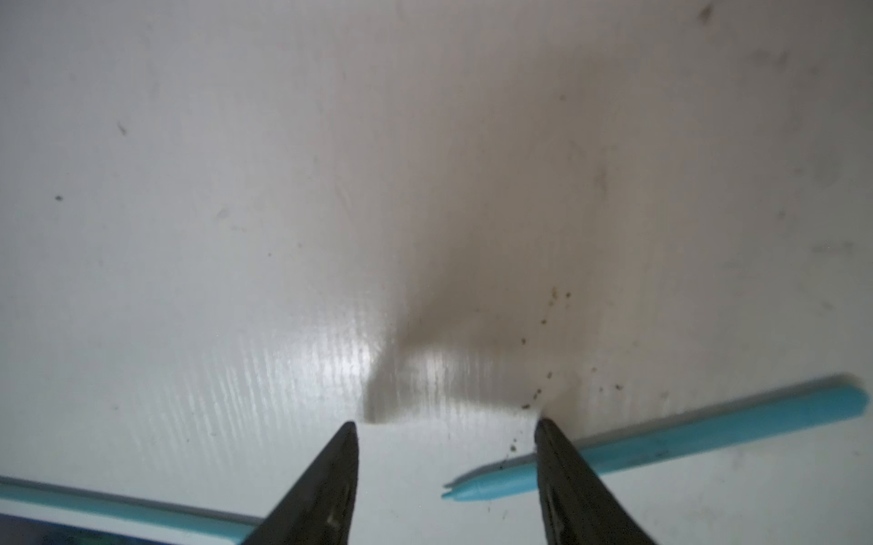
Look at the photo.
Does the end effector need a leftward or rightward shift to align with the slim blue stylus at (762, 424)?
right
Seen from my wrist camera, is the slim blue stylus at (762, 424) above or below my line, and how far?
up by 1.4cm
